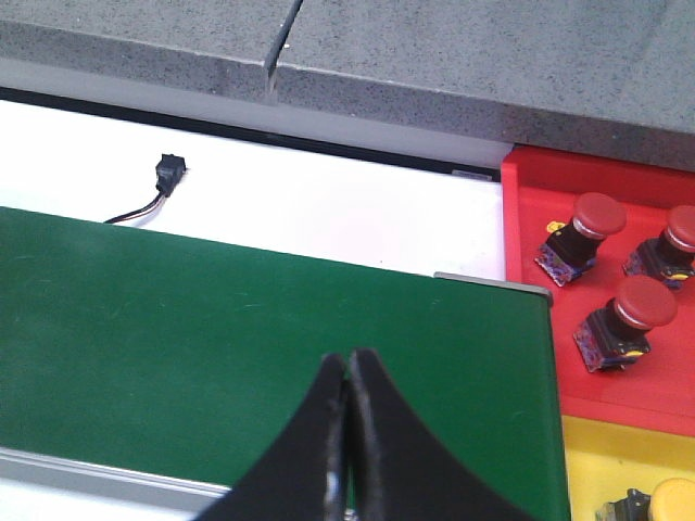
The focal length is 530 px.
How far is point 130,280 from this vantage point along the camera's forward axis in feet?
1.09

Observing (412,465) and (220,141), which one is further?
(220,141)

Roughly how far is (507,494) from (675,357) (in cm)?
21.7

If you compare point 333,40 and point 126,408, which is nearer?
point 126,408

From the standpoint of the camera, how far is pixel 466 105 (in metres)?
0.44

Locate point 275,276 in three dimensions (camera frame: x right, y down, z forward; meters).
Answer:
(-0.044, 0.018, 0.344)

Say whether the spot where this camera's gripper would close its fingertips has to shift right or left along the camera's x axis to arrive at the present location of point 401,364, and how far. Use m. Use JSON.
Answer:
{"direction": "right", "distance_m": 0.031}

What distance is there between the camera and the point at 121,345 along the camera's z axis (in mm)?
307

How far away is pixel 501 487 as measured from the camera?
0.28 metres

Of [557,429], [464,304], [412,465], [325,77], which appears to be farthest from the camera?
[325,77]

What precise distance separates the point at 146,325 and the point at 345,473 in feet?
0.87

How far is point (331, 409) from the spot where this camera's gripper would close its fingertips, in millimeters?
31

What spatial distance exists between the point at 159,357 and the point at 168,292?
0.04 metres

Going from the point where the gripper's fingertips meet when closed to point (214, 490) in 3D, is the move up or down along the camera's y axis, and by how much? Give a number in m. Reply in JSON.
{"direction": "down", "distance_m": 0.088}

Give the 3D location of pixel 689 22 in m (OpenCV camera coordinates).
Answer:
(0.350, -0.229, 0.546)

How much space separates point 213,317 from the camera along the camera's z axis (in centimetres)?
32.3

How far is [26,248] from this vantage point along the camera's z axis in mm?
342

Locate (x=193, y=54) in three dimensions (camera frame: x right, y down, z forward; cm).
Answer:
(-12.4, -16.0, 44.6)

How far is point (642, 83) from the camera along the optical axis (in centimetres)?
46.6

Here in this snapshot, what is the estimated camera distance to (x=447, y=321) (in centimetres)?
33.4

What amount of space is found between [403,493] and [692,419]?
1.188ft

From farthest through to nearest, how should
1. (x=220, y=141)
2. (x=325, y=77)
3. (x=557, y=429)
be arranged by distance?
(x=220, y=141), (x=325, y=77), (x=557, y=429)

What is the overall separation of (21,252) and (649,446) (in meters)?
0.42

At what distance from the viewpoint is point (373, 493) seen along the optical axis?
66mm

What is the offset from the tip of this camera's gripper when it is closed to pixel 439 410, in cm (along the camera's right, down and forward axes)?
(5.0, 5.9, 18.3)

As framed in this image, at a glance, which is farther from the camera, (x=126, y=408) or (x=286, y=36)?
(x=286, y=36)

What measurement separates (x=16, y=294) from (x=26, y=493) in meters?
0.12
